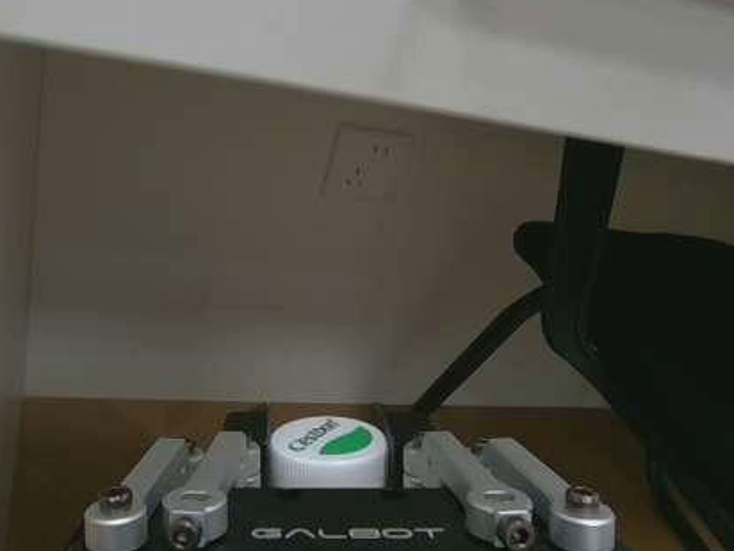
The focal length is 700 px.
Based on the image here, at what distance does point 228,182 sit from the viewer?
0.762 m

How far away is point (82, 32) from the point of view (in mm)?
192

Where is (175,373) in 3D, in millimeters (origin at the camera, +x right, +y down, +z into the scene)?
(-254, 130, 904)

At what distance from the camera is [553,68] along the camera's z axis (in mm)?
242

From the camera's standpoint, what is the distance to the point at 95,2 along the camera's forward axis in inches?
7.35

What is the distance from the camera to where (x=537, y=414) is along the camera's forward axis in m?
1.165

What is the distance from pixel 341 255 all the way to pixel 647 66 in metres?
0.633

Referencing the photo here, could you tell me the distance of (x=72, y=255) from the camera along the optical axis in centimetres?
75.2

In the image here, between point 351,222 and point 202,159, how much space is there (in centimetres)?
20.0

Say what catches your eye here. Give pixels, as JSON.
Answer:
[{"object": "black chair", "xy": [724, 386]}]

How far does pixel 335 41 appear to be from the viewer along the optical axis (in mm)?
213

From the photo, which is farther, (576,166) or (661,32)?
(576,166)

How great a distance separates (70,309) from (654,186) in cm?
75.0

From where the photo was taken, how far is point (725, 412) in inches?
21.61

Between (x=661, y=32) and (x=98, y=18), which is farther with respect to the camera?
(x=661, y=32)

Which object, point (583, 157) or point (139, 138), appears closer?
point (583, 157)

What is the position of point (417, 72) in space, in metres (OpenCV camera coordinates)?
(0.016, -0.066, 0.228)

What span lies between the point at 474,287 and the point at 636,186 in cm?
24.1
